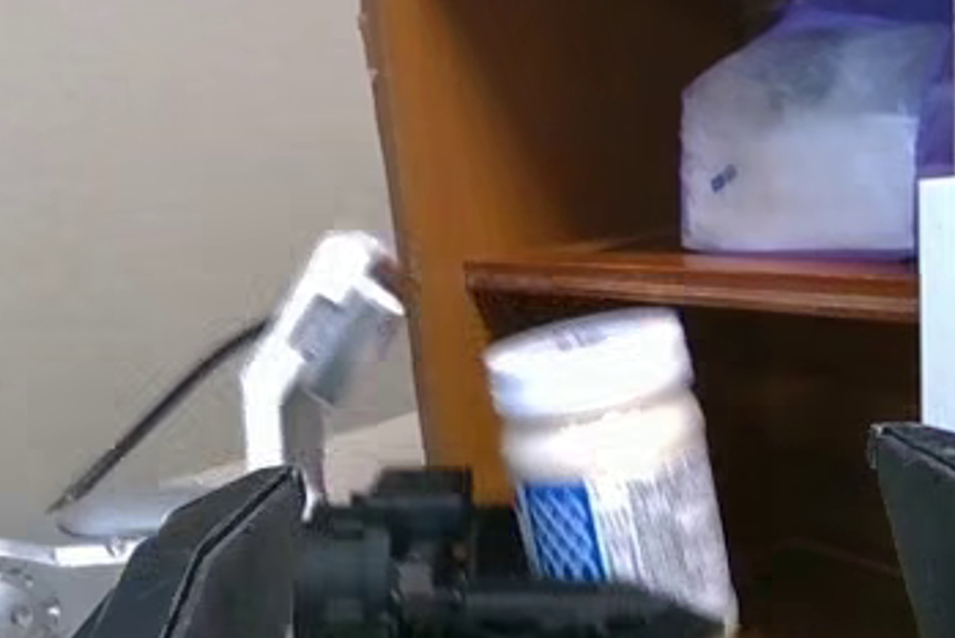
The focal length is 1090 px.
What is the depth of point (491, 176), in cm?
38.5
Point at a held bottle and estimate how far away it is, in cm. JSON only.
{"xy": [606, 477], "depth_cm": 27.5}
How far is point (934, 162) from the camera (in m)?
0.23
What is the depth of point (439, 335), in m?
0.37
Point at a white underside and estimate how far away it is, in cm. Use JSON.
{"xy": [819, 102], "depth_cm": 26.3}
